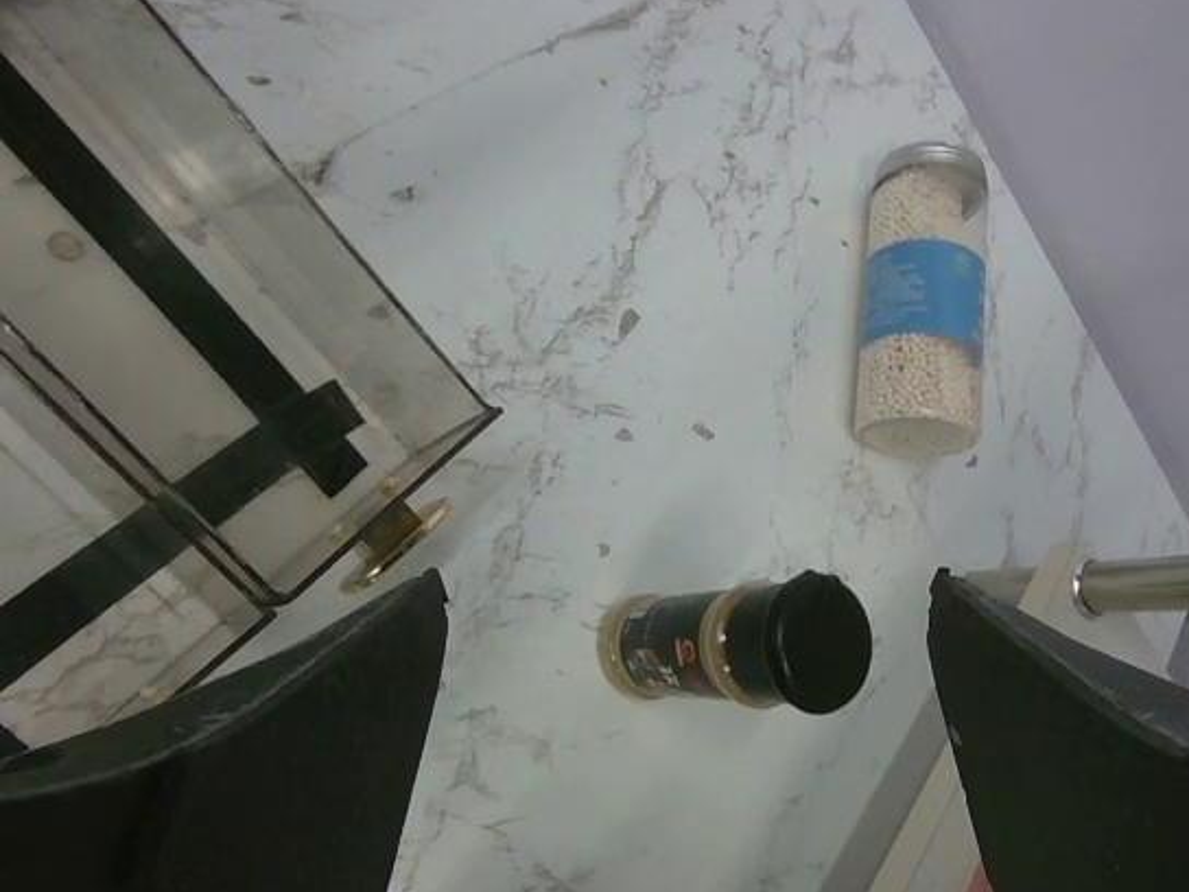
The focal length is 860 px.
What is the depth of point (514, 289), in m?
0.328
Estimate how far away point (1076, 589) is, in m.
0.404
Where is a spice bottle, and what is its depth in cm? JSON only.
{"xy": [755, 646], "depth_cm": 24.8}
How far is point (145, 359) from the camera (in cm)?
25.2
